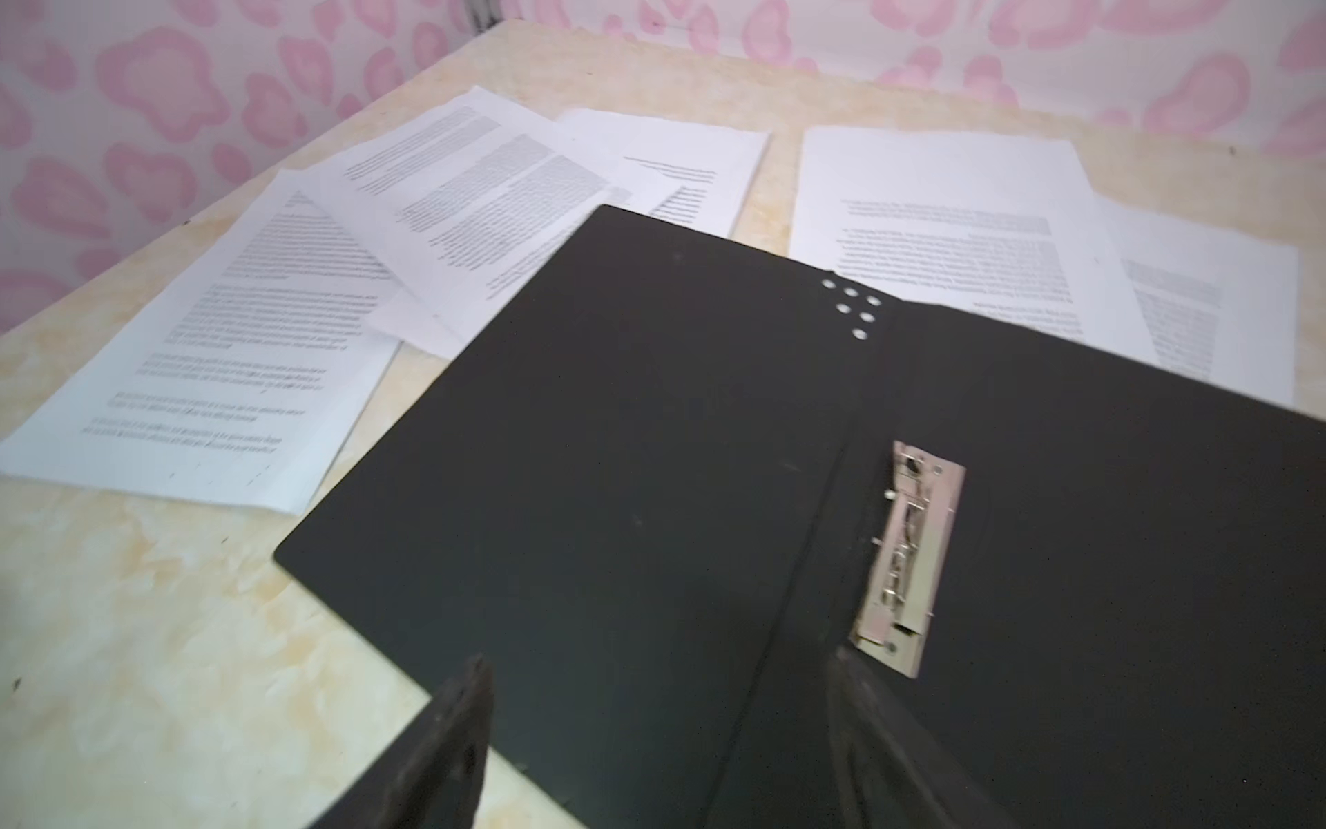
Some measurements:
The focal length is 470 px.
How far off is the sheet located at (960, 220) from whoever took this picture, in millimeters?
333 millimeters

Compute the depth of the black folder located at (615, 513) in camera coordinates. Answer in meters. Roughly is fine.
0.23 meters

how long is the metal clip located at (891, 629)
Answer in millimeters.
97 millimeters

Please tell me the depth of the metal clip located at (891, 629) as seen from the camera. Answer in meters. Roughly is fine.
0.20 meters

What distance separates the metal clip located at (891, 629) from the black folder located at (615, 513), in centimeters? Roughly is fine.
13 centimeters

